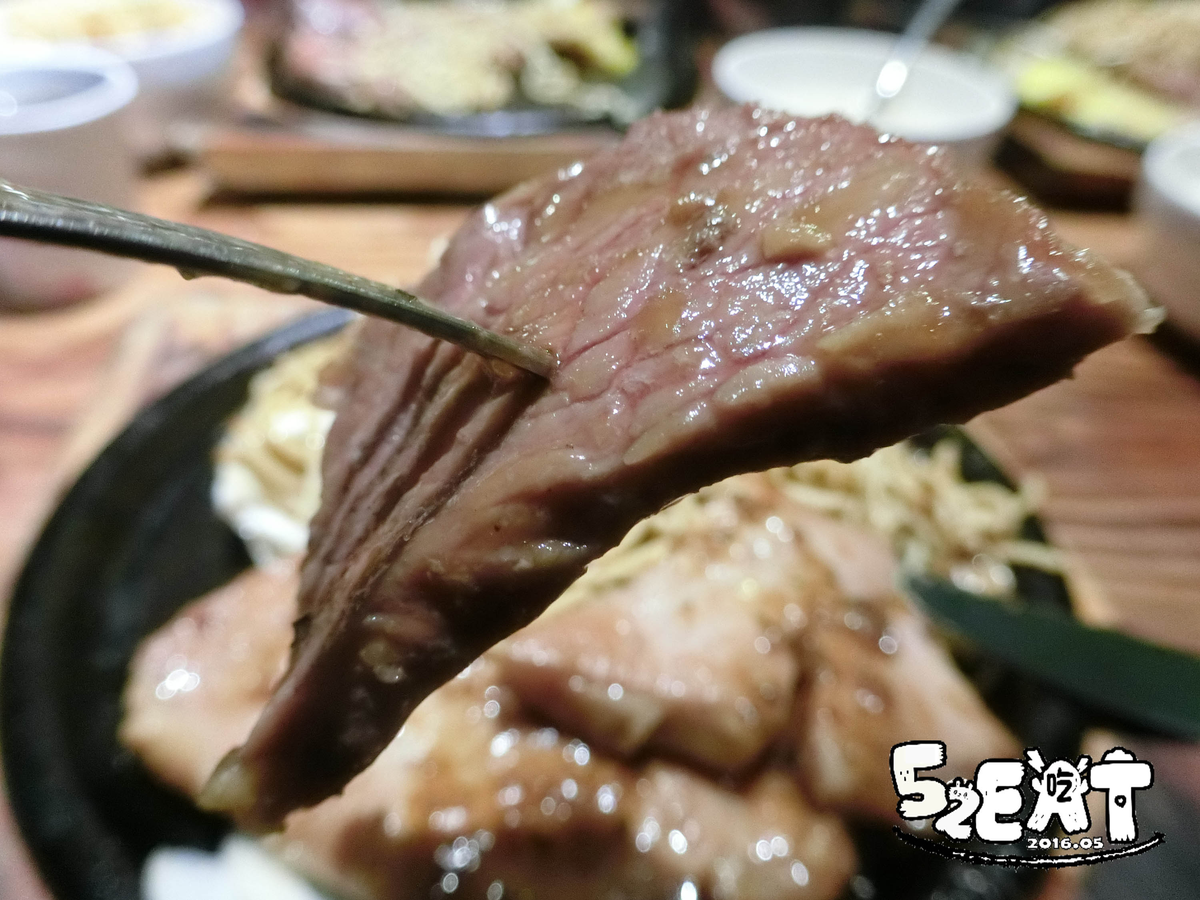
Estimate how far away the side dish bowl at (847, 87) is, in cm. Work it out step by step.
Opposite edges: (725, 44), (1012, 118)
Actual size: about 12.4 cm
Apparent size = sqrt((1012 - 725)^2 + (118 - 44)^2) = 296 px
Focal length: about 870 px
Depth = focal length * actual size / apparent size = 870 * 12.4 / 296 = 36.4 cm
